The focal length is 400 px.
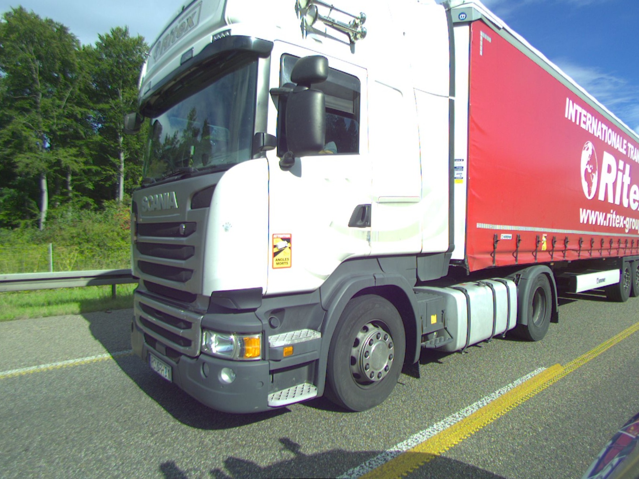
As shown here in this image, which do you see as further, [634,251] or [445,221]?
[634,251]

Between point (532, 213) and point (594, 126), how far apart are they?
3.22 m

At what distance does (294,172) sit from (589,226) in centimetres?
658

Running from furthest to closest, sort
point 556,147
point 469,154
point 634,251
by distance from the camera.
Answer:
point 634,251
point 556,147
point 469,154

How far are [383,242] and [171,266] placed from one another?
1.89 meters

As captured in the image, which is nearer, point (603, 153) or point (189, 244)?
point (189, 244)

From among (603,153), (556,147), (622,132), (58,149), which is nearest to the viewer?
(556,147)

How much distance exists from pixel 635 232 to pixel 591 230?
2.83 meters

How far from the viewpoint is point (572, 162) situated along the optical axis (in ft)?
21.5

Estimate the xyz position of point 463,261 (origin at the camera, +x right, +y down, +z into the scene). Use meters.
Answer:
(1.61, 0.24, 4.47)

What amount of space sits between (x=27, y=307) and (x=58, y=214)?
40.9 ft

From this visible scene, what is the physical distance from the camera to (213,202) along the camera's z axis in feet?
9.59

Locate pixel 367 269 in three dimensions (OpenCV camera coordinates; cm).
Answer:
(41, 25, 346)

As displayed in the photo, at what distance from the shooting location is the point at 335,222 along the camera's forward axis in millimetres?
3108

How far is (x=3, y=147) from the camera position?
152 ft

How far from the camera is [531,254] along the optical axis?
5.54 metres

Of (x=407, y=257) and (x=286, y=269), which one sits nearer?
(x=286, y=269)

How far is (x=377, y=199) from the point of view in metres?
3.43

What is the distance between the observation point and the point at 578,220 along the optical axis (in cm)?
680

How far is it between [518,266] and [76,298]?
29.3 ft

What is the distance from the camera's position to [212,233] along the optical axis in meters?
2.74

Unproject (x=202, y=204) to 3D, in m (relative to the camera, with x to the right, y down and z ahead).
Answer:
(-0.89, -0.25, 2.98)

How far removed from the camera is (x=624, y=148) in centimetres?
881
